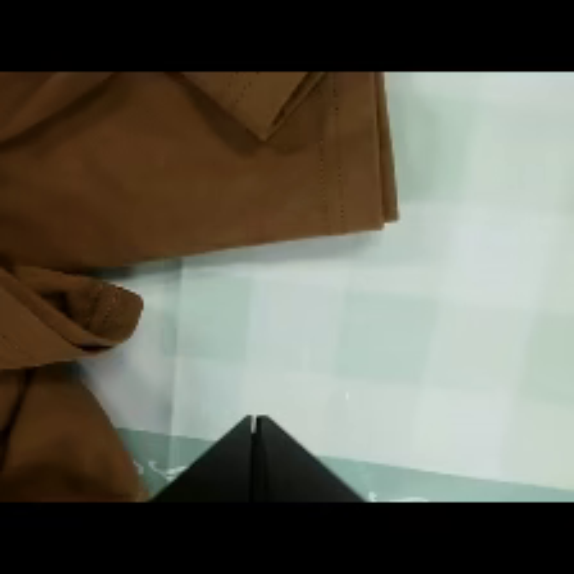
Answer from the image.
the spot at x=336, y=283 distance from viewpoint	261 millimeters
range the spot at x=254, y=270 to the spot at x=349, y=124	73 millimeters
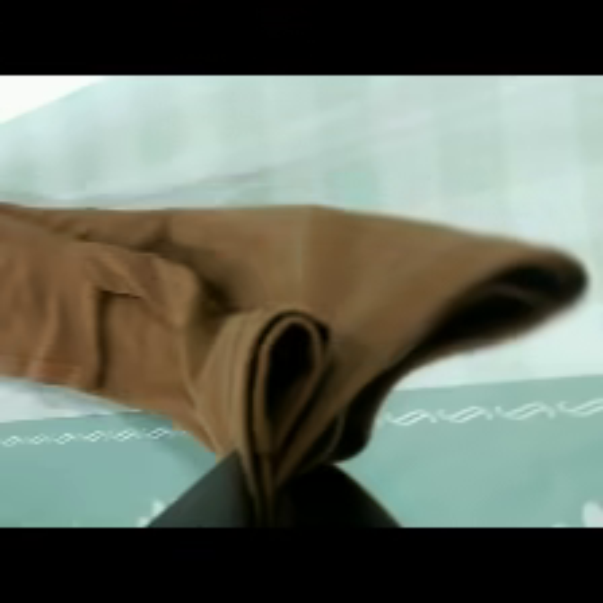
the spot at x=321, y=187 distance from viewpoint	437 millimeters
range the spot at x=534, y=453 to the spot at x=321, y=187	224 millimeters
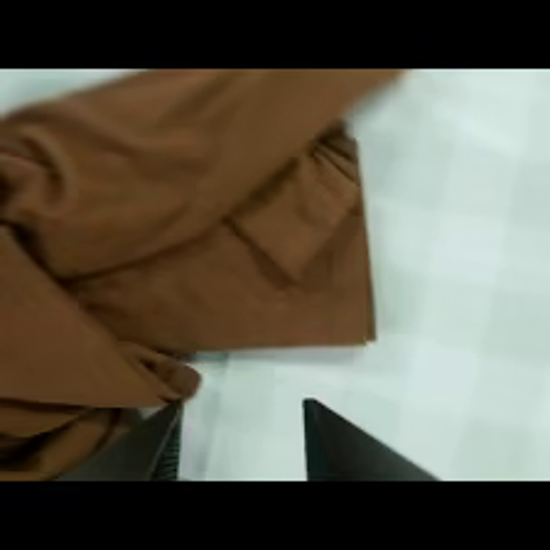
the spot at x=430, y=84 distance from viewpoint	349 millimeters
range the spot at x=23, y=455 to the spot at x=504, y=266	313 millimeters
